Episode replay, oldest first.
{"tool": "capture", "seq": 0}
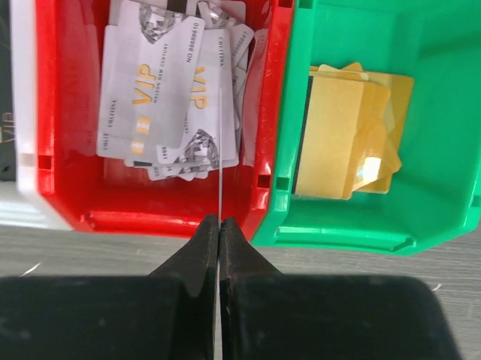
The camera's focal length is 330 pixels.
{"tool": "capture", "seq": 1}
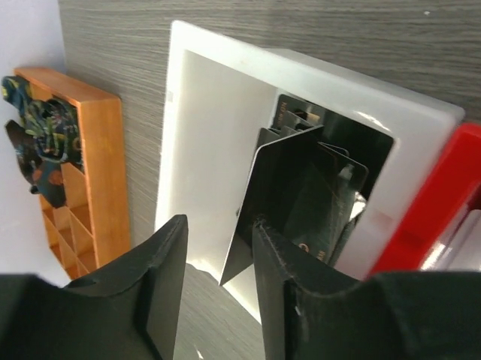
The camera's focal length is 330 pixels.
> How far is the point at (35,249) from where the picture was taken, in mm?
Close to 609 mm.
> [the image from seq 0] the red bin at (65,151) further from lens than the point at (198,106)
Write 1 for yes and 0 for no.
0
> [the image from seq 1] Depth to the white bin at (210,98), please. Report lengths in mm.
I'd say 167 mm.
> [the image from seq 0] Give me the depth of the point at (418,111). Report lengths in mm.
Depth: 232 mm.
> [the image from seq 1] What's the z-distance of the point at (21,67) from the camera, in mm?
Roughly 484 mm from the viewpoint.
